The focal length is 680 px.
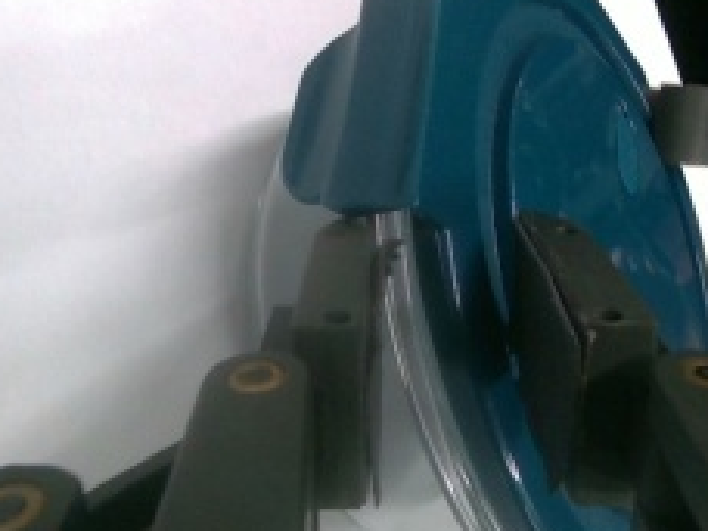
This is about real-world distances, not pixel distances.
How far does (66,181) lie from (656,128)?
0.536 feet

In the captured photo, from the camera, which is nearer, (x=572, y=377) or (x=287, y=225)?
(x=572, y=377)

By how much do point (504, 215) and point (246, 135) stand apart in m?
0.081

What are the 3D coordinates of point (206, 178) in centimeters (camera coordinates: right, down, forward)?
(-3.3, -2.0, 15.4)

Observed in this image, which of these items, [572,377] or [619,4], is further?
[619,4]

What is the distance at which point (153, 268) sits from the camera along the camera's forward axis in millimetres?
141

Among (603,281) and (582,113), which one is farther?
(582,113)

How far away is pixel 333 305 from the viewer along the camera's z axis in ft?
0.256

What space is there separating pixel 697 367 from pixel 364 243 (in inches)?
1.72

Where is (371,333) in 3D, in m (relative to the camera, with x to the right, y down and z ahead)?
(0.002, 0.008, 0.082)

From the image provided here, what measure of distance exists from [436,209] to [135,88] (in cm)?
8.3

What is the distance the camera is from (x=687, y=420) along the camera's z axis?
62mm

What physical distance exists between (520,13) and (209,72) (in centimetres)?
7.3

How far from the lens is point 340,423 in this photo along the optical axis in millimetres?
76

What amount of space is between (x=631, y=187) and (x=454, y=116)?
0.106 meters

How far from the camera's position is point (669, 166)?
0.204 metres

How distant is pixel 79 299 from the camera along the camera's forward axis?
12.8cm

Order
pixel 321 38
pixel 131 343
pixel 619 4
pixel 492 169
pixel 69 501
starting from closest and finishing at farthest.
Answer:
pixel 69 501 → pixel 492 169 → pixel 131 343 → pixel 321 38 → pixel 619 4

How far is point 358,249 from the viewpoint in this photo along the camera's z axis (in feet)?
0.298

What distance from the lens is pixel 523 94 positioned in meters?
0.134

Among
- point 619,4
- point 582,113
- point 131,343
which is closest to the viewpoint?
point 131,343

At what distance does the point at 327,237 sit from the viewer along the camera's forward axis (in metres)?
0.095

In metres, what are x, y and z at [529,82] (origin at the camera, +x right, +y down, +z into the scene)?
(0.038, -0.039, 0.141)
